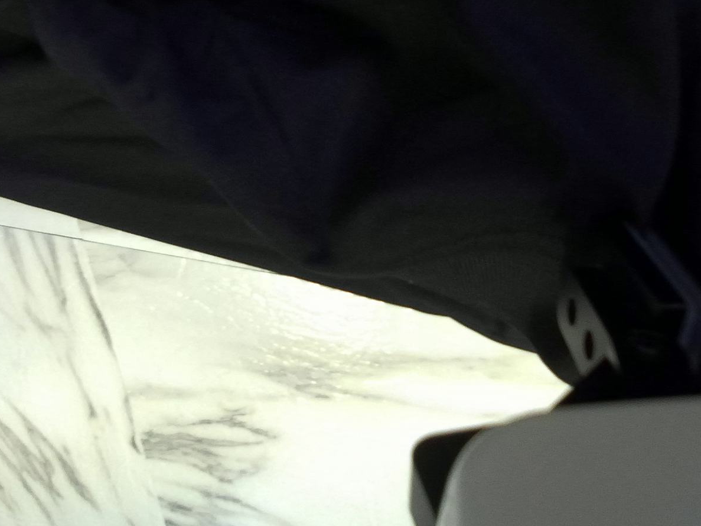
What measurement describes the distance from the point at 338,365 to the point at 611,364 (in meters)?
0.165

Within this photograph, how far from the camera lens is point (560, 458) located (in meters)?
0.071

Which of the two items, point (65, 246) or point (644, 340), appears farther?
point (65, 246)

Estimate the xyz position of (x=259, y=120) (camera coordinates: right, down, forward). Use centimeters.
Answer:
(-2.6, -4.1, 18.6)

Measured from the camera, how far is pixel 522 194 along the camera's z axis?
0.546 ft

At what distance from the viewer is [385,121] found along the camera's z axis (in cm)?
17.9

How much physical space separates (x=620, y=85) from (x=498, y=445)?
109mm

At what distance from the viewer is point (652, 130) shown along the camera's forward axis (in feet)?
0.489

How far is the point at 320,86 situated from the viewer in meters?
0.179

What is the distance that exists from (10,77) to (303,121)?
0.132 m

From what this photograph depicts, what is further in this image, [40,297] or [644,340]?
[40,297]

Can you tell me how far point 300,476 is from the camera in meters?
0.309

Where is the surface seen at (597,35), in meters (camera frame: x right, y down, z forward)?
(0.058, -0.053, 0.149)

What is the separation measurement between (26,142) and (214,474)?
18.6 cm

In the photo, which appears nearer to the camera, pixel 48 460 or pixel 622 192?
pixel 622 192

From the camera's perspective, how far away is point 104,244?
282 millimetres

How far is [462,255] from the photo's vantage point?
184 millimetres
